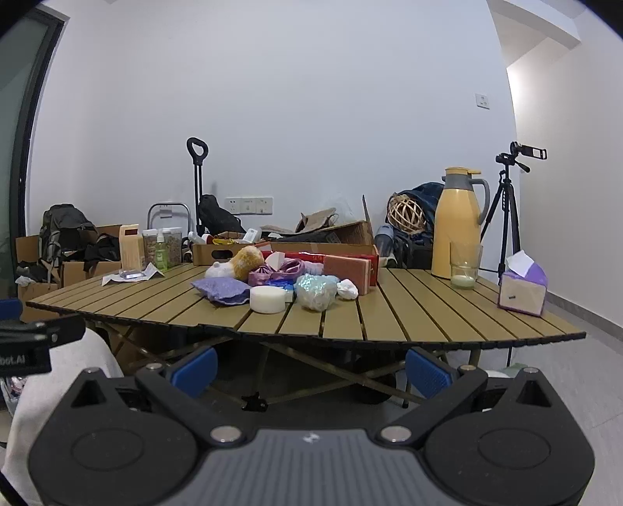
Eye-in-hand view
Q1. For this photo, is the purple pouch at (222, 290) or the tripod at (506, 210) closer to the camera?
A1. The purple pouch.

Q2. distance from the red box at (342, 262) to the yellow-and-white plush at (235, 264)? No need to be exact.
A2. ~231 mm.

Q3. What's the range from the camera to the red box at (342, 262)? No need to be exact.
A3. ~584 mm.

